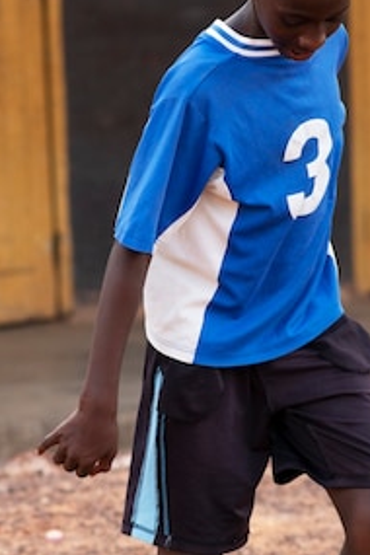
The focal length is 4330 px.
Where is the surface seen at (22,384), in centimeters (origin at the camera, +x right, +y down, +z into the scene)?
(-63, 42, 1683)

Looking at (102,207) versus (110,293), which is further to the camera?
(102,207)

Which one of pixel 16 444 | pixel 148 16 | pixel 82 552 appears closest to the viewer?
pixel 82 552

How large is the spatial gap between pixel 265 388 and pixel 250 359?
0.09 metres

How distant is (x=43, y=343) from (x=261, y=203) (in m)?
11.1

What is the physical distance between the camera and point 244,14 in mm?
7661

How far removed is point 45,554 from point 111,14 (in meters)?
7.31

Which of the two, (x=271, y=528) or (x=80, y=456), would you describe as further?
(x=271, y=528)

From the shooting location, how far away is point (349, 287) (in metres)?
20.6

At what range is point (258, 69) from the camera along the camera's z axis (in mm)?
7593

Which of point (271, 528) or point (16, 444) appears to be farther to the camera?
point (16, 444)

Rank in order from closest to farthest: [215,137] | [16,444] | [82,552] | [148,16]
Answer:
[215,137], [82,552], [16,444], [148,16]

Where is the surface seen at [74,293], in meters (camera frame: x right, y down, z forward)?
(-0.51, 0.07, 19.96)

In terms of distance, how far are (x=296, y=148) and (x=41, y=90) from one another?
12070 millimetres

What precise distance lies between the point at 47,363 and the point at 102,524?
4.55 m

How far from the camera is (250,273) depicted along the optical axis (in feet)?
25.5

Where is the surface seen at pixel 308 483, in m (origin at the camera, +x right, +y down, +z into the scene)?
(0.41, 0.68, 14.32)

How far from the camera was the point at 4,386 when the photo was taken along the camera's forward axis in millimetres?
16795

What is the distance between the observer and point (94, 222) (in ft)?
65.4

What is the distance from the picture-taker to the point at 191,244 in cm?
779

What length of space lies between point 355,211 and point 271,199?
1290cm

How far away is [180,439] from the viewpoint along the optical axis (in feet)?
25.7

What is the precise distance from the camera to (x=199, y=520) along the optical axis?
782cm
